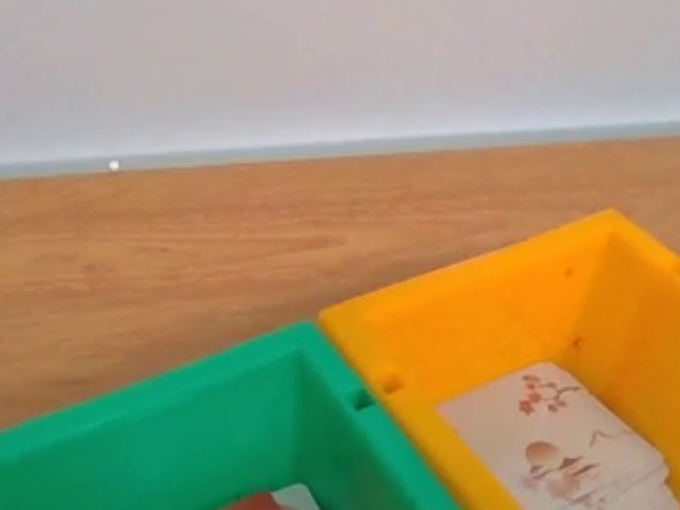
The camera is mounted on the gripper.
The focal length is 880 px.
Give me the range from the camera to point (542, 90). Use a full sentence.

Along the camera's viewing axis, point (542, 90) is 500 millimeters out.

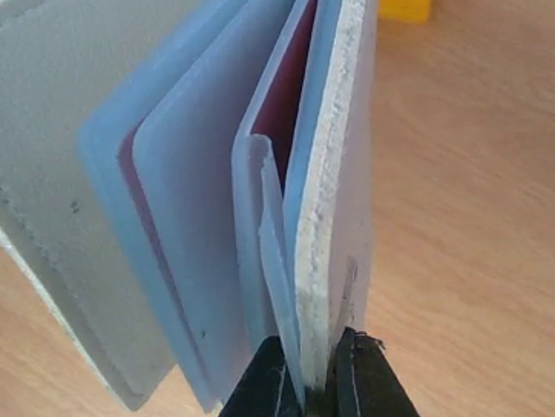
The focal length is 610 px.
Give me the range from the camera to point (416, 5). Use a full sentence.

Along the camera's viewing axis, point (416, 5) is 398 millimeters out.

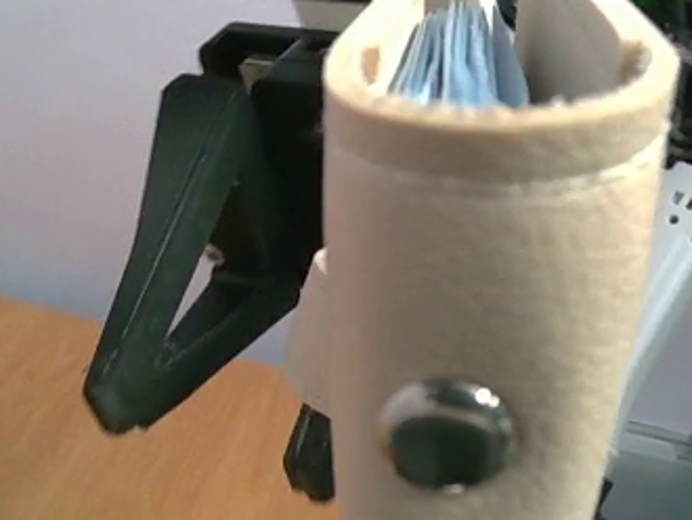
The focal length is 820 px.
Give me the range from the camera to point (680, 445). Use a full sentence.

Along the camera's viewing axis, point (680, 445) is 804 millimeters out.

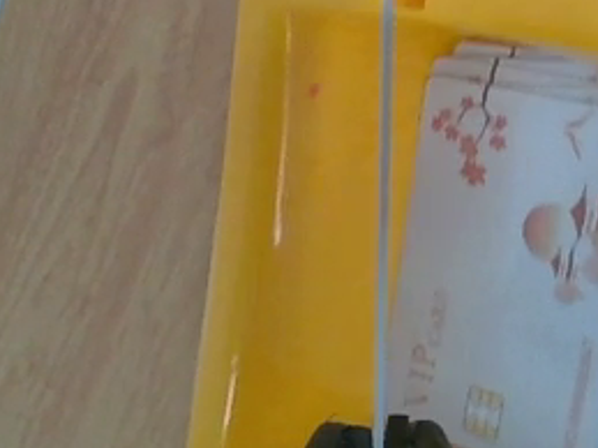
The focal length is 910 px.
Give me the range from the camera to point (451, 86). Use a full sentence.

Along the camera's viewing axis, point (451, 86) is 202 millimeters out.

